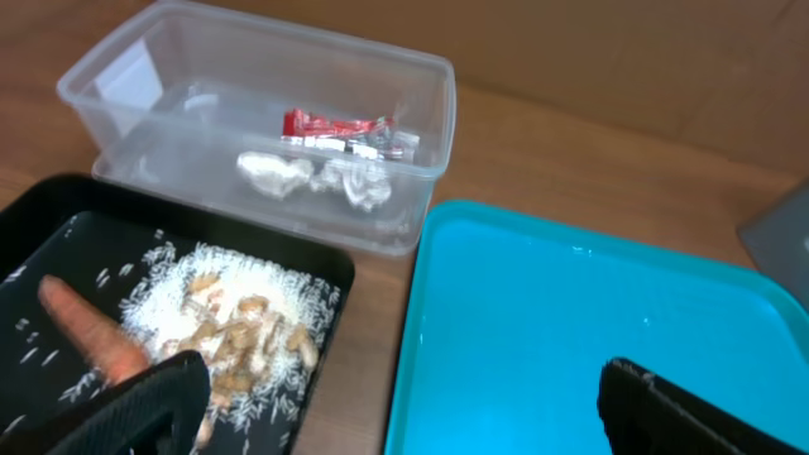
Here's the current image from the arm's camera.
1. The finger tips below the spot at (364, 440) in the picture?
No.
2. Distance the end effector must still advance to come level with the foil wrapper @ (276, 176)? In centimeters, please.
About 29.1 centimeters, forward only.
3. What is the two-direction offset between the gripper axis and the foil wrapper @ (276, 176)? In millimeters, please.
It's 120 millimeters to the left and 52 millimeters down.
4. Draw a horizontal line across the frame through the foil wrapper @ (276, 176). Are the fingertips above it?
No.
